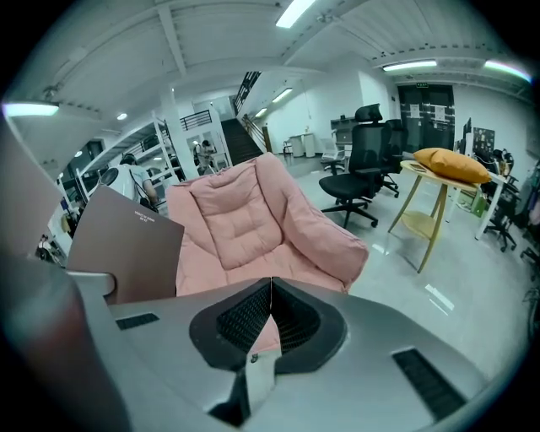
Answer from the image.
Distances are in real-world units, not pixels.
The Euclidean distance from the point at (x=349, y=130) to the point at (x=326, y=155) measures 0.88 m.
Out of the point at (x=155, y=172) and the point at (x=326, y=250), the one further from the camera is the point at (x=155, y=172).
The distance from the camera to the point at (x=379, y=228) comes out to 1.11 m.
From the viewpoint of this photo, the point at (x=288, y=134) is 4.33 m away.
The vector from the point at (x=155, y=172) to the point at (x=326, y=250) has a length of 2.53 m.
The estimated distance from the point at (x=326, y=166) to the point at (x=379, y=228) is 2.44 m.
